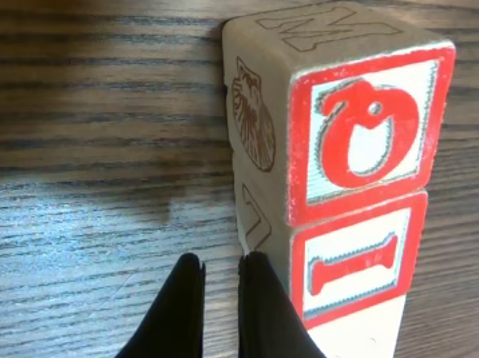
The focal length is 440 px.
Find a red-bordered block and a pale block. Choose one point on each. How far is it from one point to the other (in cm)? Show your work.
Red-bordered block: at (367, 106), depth ≈ 6.9 cm
Pale block: at (337, 75), depth ≈ 6.5 cm
Difference in the image plane ≈ 0.7 cm
Depth difference = 6.9 - 6.5 = 0.4 cm
Straight-line distance = √(difference in the image plane² + depth difference²) = √(0.7² + 0.4²) = 0.8 cm
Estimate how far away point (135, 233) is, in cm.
10.4
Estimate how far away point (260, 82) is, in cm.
7.3
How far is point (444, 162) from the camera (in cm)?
12.8
